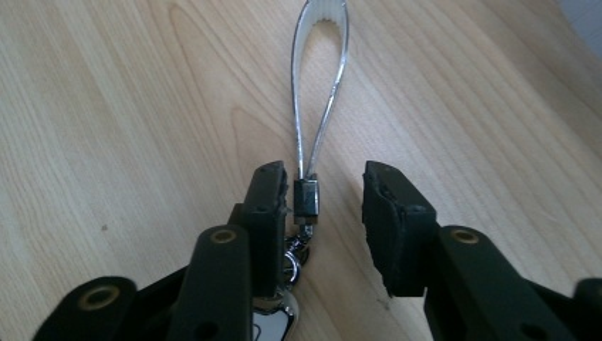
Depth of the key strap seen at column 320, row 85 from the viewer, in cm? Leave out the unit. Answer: 13.0
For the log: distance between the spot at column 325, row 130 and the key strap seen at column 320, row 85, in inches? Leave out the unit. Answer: 0.8
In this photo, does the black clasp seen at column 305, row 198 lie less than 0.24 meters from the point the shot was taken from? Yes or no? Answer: Yes.
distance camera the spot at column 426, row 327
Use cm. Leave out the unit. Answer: 11.3
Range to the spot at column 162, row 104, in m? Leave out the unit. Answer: 0.132
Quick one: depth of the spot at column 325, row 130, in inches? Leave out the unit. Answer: 5.0
